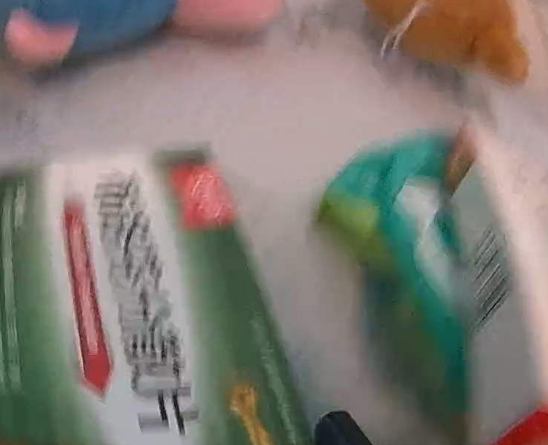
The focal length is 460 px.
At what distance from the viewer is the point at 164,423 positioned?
0.301 feet

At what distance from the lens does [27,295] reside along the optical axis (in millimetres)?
101

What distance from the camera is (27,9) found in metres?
0.16

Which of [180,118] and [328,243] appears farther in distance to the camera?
[180,118]

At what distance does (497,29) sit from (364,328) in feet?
0.75

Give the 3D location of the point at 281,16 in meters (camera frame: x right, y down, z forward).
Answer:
(0.013, -0.143, 0.296)

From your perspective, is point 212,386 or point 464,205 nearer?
point 212,386

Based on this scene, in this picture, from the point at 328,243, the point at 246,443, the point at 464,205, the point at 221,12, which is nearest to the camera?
the point at 246,443

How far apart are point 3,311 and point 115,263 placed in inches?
1.27

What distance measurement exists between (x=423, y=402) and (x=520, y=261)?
6.2 centimetres

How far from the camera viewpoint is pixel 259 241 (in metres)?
0.16

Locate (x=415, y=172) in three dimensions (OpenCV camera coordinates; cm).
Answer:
(5.1, -1.9, 15.7)

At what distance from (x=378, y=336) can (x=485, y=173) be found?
0.06 metres

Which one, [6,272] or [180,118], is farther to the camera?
[180,118]

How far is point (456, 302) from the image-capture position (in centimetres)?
12.2

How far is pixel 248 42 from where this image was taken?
0.837 ft

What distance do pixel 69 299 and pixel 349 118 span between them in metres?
0.17

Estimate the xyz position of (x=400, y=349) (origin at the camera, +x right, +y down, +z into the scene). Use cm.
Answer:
(4.5, 4.1, 14.7)

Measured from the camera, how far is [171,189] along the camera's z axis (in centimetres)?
13.6

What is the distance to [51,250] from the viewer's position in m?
0.11

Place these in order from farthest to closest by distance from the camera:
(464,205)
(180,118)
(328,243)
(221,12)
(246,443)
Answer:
1. (221,12)
2. (180,118)
3. (328,243)
4. (464,205)
5. (246,443)

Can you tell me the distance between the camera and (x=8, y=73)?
187 millimetres

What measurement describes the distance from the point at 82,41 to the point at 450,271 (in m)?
0.17
